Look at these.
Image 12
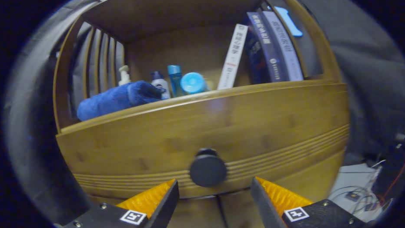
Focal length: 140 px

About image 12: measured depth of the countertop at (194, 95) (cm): 16.2
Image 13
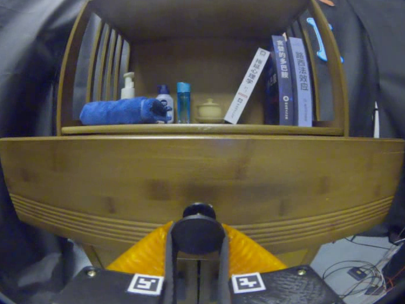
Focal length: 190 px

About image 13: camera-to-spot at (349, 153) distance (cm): 15.6
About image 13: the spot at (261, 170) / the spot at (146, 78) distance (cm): 60.5
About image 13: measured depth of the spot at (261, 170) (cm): 15.3
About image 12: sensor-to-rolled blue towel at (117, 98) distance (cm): 22.0
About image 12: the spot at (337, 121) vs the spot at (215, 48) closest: spot at (337, 121)
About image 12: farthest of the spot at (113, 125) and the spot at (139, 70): spot at (139, 70)
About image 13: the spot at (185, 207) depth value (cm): 16.0
